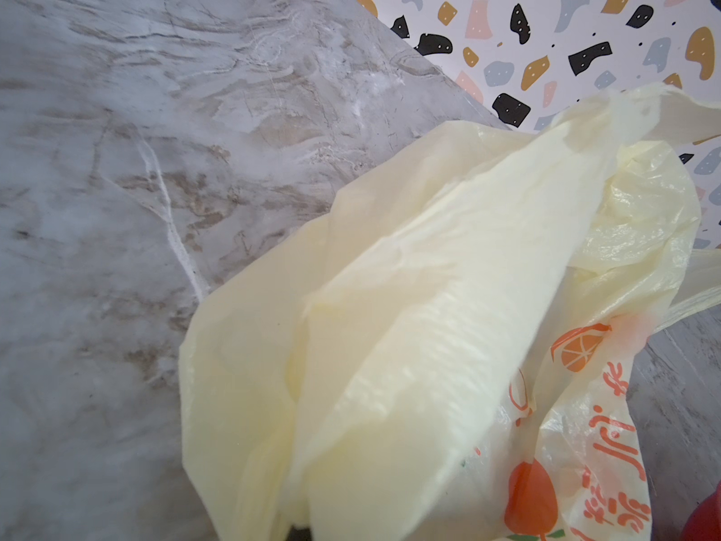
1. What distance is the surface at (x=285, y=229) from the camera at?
Around 187 millimeters.
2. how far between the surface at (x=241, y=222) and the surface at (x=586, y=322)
Around 242 millimeters, point to point.
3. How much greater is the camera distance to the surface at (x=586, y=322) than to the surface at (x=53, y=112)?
I'd say 77 millimeters.
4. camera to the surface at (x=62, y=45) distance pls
Maybe 164 millimeters.
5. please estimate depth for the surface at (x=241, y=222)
The camera is 175 millimeters from the surface at (x=241, y=222).
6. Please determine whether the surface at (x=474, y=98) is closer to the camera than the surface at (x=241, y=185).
No
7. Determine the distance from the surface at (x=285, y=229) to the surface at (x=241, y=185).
~37 millimeters
